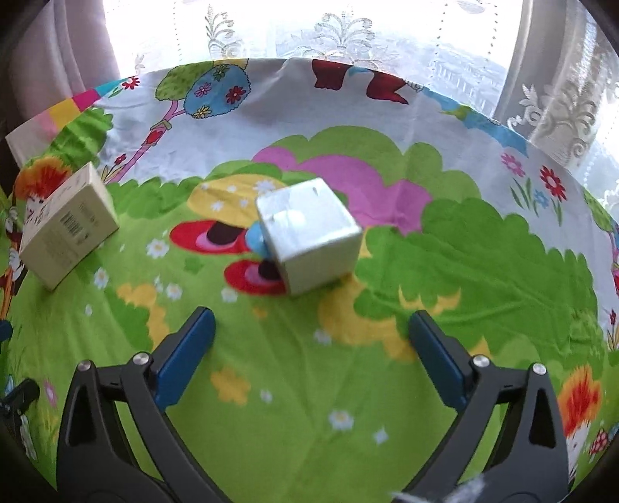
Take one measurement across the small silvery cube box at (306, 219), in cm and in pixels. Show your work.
Physical size: about 5.5 cm
Endpoints: (293, 184), (331, 281)
Size in pixels = sqrt((331 - 293)^2 + (281 - 184)^2) = 104 px
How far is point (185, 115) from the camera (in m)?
0.23
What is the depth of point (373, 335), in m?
0.11
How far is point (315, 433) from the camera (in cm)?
8.1
